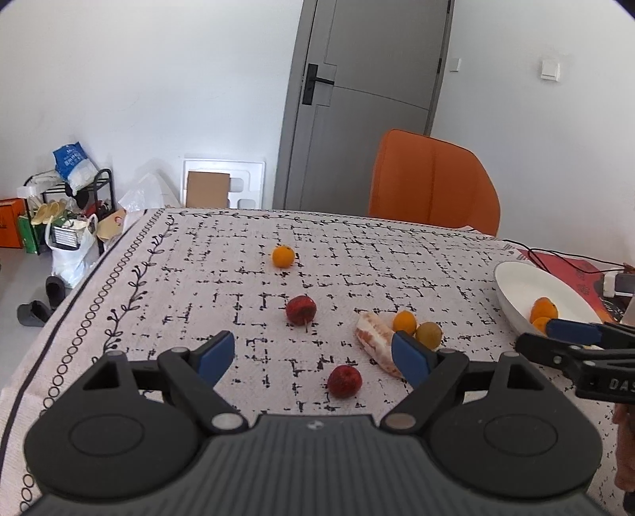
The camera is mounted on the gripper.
Imagine showing someone this image flipped left-to-right; which object would they see farther left, the small orange located at (543, 307) or the red fruit located at (345, 380)?
A. the red fruit
B. the small orange
B. the small orange
Splitting the image with a vertical line between the red fruit located at (345, 380) and the small orange located at (543, 307), is the small orange located at (543, 307) in the right or left part?
A. left
B. right
B. right
Pulling the rack located at (104, 176) toward the side edge of the photo it's closest to: right or left?
A. right
B. left
B. left
